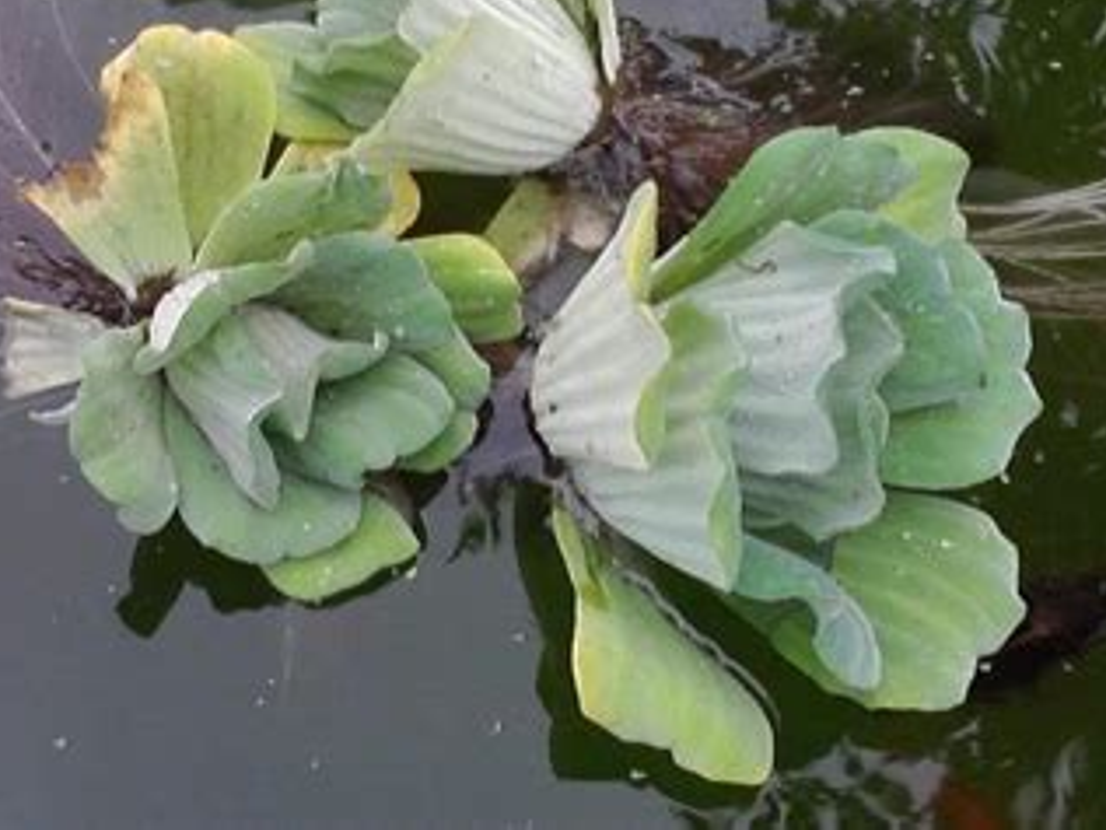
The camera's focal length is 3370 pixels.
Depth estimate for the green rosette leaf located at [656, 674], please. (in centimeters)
Around 83.3 cm.
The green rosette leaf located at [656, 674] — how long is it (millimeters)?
About 84 mm, I think.
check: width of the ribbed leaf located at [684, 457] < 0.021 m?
no
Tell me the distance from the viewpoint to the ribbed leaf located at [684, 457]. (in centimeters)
It's 82.0 cm away.
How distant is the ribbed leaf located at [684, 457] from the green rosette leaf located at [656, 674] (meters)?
About 0.057 m apart.
